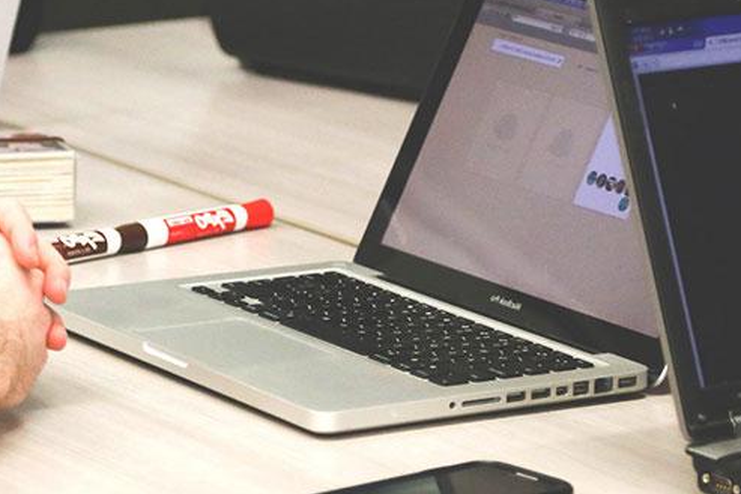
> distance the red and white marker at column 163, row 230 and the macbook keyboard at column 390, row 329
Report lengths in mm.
Just about 233 mm.
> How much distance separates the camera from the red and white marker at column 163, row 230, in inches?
Estimated at 75.9 in.
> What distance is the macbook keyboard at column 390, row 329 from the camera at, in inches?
About 68.3 in.
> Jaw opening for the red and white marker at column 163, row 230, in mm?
I'd put it at 17 mm.
